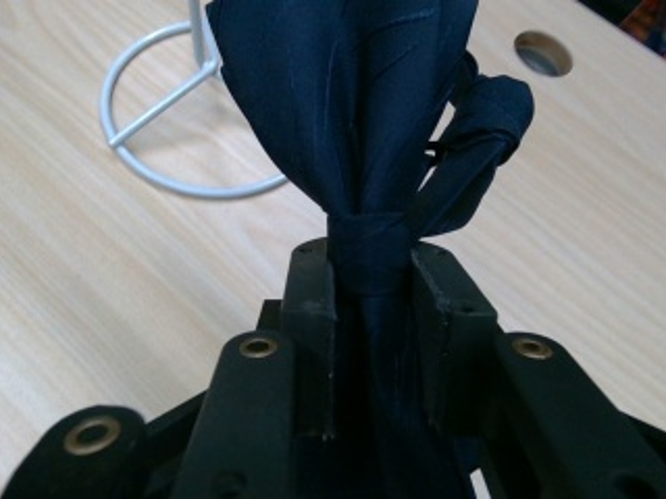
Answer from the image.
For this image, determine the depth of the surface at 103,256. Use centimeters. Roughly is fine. approximately 23 cm
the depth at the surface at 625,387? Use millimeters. approximately 250 mm
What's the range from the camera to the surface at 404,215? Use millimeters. approximately 97 mm
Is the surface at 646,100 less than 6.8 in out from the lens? no
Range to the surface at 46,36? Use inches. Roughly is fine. approximately 11 in
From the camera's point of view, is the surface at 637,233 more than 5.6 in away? yes
